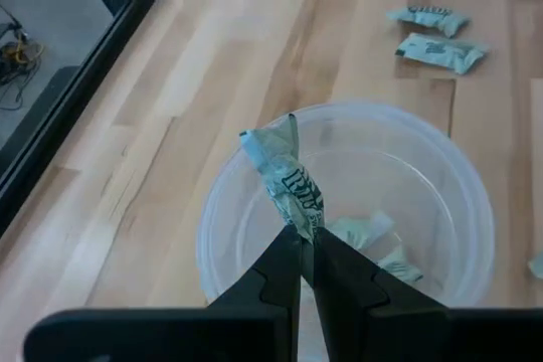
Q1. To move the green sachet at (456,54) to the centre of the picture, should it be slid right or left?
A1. Left

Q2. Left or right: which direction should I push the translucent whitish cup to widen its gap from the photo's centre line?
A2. Right

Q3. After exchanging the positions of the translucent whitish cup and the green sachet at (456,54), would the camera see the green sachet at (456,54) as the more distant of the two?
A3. No

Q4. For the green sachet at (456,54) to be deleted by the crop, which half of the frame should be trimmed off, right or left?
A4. Right

